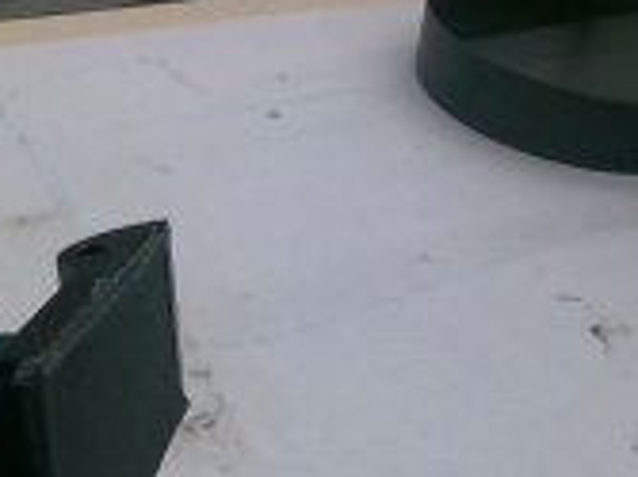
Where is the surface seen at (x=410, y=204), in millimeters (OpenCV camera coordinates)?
(32, -12, 287)

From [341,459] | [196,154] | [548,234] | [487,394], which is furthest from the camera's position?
[196,154]

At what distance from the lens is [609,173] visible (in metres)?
0.316

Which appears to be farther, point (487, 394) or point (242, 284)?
point (242, 284)

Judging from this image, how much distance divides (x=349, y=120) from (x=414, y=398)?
150mm

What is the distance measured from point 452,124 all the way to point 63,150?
150 millimetres

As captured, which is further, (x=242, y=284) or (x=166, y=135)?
(x=166, y=135)

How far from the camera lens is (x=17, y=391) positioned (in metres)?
0.070

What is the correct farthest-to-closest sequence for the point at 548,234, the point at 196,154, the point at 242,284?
the point at 196,154
the point at 548,234
the point at 242,284

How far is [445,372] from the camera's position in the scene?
222 mm

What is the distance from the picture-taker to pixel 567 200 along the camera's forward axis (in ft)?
0.978

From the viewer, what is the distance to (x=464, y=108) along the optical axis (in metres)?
0.334

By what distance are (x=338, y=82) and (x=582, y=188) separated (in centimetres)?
11.6

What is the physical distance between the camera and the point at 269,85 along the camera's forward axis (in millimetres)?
352

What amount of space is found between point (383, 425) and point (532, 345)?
2.18 inches

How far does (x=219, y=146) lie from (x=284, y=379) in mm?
119

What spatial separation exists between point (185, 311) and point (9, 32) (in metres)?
0.202

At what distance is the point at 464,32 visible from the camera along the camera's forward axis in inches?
16.01

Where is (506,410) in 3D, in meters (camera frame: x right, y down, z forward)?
(0.049, 0.045, 0.211)

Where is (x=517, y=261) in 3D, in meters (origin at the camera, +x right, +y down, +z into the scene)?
(0.065, 0.008, 0.265)

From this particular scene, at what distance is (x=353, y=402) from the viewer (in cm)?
21.1

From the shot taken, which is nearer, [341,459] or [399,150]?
[341,459]

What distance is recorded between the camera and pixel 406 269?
0.258 m
